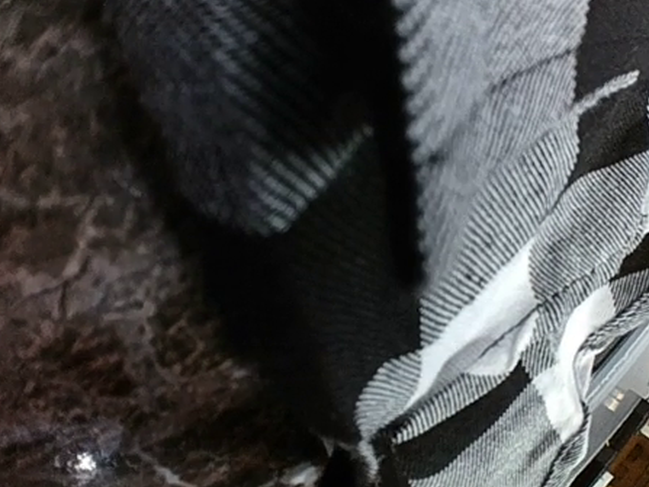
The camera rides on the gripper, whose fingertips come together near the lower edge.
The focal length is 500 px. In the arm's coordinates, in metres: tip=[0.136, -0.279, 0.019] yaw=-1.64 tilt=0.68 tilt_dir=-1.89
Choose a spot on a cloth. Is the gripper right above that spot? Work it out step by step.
Cloth: at (449, 95)
Going straight down, the gripper lands at: (346, 444)
Gap right in the image ≈ 0.003 m
Gap up in the image ≈ 0.079 m
Image right, in the arm's axes = (cos(yaw), sin(yaw)) = (cos(-1.64), sin(-1.64)) = (-0.069, -0.998)
Image up, in the arm's axes = (-sin(yaw), cos(yaw)) = (0.998, -0.069)
Move = gap right × image right + gap up × image up = 0.003 × (-0.069, -0.998) + 0.079 × (0.998, -0.069) = (0.079, -0.008) m
Goal = tip + move = (0.136, -0.279) + (0.079, -0.008) = (0.215, -0.287) m
Distance to move = √(0.079² + (-0.008)²) = 0.079 m
Lined up (within 0.02 m)? 0.079 ≥ 0.02, so no
